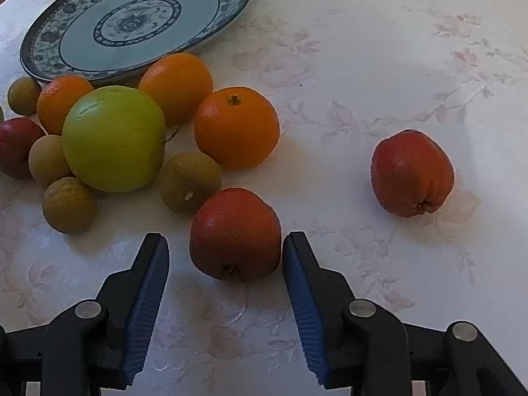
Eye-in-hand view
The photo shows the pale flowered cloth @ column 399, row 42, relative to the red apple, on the right.
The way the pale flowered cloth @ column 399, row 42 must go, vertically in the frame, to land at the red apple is down.
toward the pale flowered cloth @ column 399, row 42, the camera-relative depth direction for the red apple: farther
